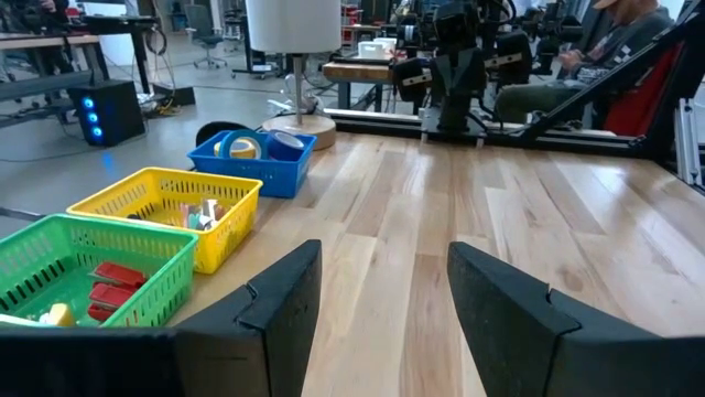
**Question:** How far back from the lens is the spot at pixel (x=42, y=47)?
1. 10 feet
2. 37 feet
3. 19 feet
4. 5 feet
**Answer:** 1

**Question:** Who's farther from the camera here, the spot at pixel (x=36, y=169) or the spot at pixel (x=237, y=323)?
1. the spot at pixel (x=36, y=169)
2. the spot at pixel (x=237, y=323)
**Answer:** 1

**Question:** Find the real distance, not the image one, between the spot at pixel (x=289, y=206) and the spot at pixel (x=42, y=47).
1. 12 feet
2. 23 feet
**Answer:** 1

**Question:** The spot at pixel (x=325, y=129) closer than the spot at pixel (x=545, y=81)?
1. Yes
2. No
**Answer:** 1

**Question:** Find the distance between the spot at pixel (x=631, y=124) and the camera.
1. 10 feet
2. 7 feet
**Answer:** 2

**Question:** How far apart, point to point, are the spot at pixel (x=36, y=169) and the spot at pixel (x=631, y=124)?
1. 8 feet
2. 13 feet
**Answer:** 2

